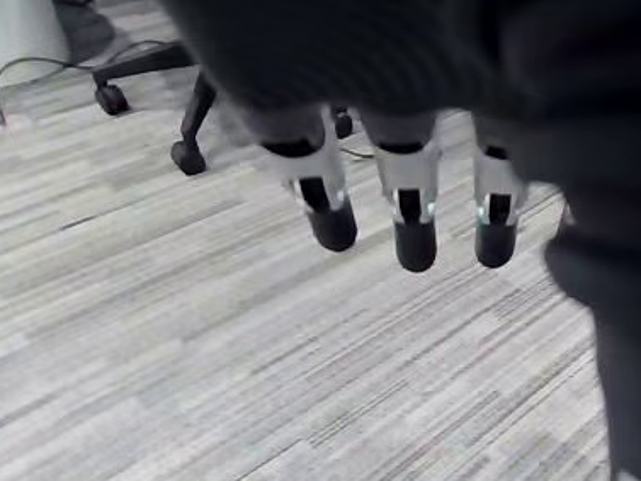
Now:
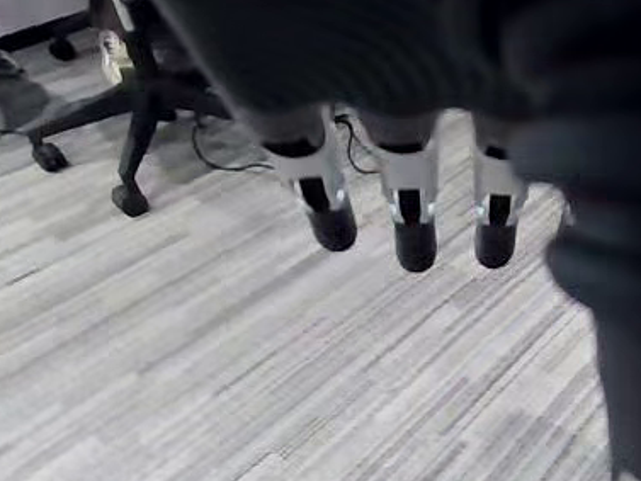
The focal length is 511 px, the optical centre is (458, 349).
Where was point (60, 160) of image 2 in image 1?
[122, 104]
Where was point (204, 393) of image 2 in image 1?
[243, 370]
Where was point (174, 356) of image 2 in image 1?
[217, 327]
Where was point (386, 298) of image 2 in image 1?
[428, 297]
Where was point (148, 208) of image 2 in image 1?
[205, 168]
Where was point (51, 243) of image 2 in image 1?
[107, 192]
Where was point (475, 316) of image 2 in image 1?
[512, 330]
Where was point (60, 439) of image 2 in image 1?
[102, 395]
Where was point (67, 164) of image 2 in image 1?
[128, 108]
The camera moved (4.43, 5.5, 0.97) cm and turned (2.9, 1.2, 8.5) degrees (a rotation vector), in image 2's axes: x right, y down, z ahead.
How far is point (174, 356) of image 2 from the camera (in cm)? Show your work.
Same point in image 1: (217, 327)
Lens distortion: small
Without the rotation = (217, 327) rotated by (-2.9, -1.2, -8.5) degrees = (205, 390)
Shift in y = 390 - 356 = 34 px
Pixels from centre = 390 - 349 = 41 px
Depth = (focal length · move down - pixels from centre · move ahead) / shift = (511 · 5.5 - 41 · 0.97) / 34 = (2810.5 - 39.77) / 34 = 2770.73 / 34 = 81.5 cm
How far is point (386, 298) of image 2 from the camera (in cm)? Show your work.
Same point in image 1: (428, 297)
Lens distortion: small
Without the rotation = (428, 297) rotated by (-2.9, -1.2, -8.5) degrees = (412, 329)
Shift in y = 329 - 298 = 31 px
Pixels from centre = 329 - 349 = -20 px
Depth = (focal length · move down - pixels from centre · move ahead) / shift = (511 · 5.5 - (-20) · 0.97) / 31 = (2810.5 - (-19.4)) / 31 = 2829.9 / 31 = 91.3 cm
